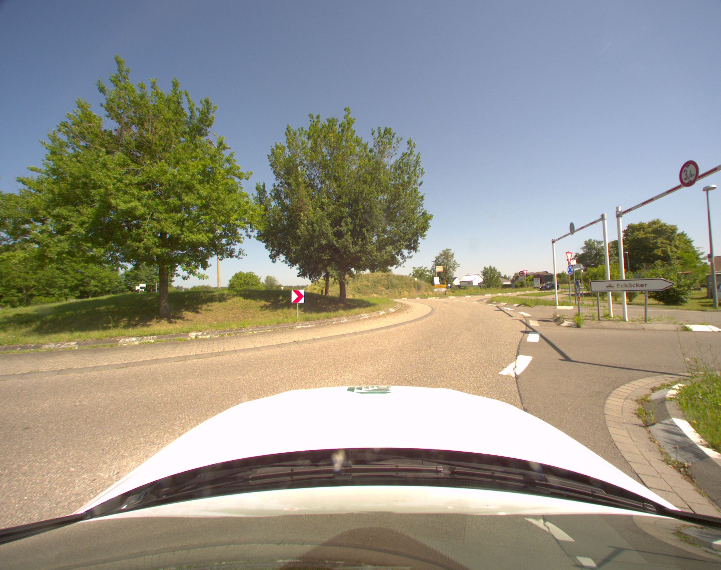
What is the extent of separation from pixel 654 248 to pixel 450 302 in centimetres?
4744

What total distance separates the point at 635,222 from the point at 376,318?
61148 millimetres

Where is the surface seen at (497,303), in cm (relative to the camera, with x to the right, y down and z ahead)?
(951, 142, 1949)

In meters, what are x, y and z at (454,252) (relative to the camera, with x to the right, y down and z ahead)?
(10.94, -3.83, 33.31)

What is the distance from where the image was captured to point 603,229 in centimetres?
1003

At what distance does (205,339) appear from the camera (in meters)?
7.47

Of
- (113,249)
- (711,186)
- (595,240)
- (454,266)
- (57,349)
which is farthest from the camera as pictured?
(595,240)

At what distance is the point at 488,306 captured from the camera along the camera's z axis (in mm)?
17321

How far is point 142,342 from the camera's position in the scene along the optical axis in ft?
23.6

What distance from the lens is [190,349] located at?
21.1ft

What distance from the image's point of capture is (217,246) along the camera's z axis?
1198cm

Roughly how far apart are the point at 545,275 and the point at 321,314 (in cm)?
7238

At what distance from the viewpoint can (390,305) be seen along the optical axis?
51.7 feet

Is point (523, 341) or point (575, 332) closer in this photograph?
point (523, 341)

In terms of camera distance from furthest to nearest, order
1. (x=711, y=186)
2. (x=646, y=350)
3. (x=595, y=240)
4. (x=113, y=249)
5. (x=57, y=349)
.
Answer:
(x=595, y=240), (x=711, y=186), (x=113, y=249), (x=57, y=349), (x=646, y=350)

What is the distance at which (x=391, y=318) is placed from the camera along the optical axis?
37.6 ft

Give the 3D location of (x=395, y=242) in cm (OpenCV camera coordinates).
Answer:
(151, -205, 1383)

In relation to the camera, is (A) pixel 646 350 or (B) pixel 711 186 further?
(B) pixel 711 186

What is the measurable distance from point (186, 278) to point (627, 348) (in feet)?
42.1

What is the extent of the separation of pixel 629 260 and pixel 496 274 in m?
22.2

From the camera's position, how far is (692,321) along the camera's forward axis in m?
9.52

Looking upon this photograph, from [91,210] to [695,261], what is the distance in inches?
2937

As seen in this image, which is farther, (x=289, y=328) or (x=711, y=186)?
(x=711, y=186)
